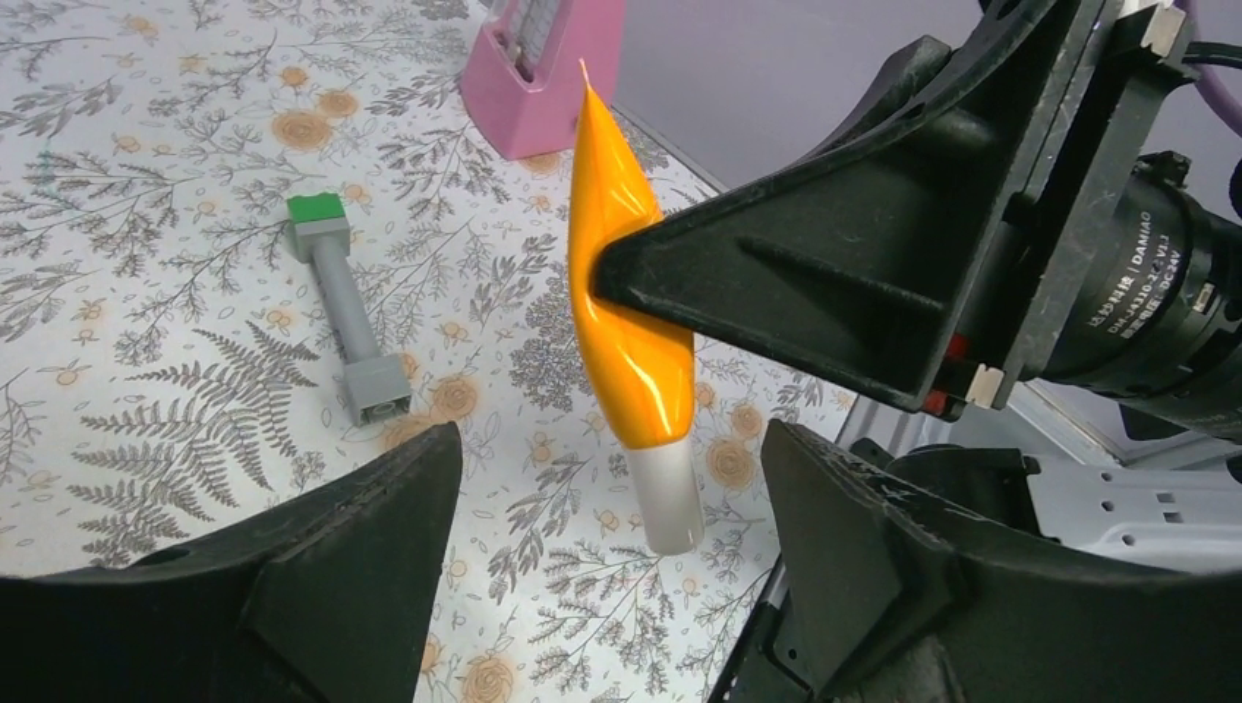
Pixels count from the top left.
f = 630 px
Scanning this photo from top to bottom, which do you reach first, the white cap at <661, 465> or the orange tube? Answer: The orange tube
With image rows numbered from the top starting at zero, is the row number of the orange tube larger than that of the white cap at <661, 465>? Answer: No
